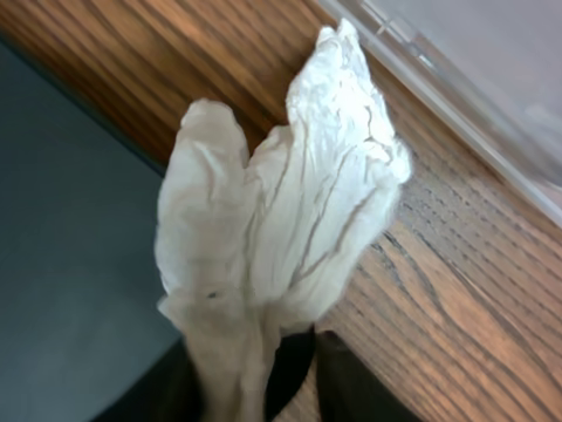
Operator: Which of the two, point (43, 360) or point (239, 220), is further from the camera?
Robot: Point (43, 360).
Operator: Not the pixel distance, the real one: how far is point (276, 324) from point (456, 96)?
Robot: 3.9 inches.
Operator: What's the distance between point (90, 220) and point (120, 325)?
Robot: 1.5 inches.
Operator: how far away is point (542, 321) from the camera in this shot
Robot: 5.6 inches.
Operator: Estimate the camera's range to point (120, 325).
Robot: 5.3 inches.
Operator: How far into the scene is point (276, 324), counting from the camera?
Robot: 3.5 inches.
